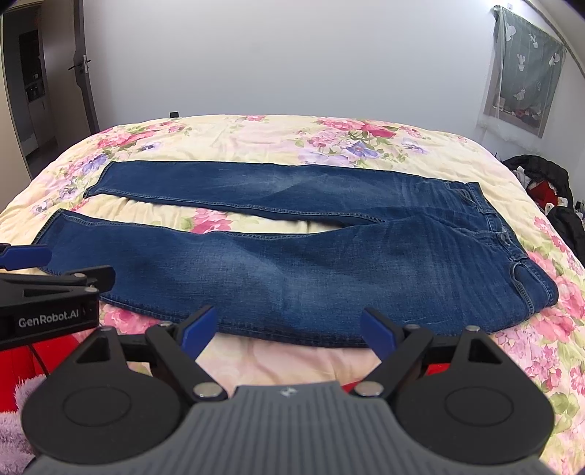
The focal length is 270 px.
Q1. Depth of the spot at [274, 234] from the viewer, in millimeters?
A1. 451 mm

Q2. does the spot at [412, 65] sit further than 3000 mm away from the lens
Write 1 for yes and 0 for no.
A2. 0

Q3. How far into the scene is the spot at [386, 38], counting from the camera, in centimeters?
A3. 143 cm

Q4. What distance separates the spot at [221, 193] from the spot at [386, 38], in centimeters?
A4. 180 cm

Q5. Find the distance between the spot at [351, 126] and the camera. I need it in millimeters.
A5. 833 mm

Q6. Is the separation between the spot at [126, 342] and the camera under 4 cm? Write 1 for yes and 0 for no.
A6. 0

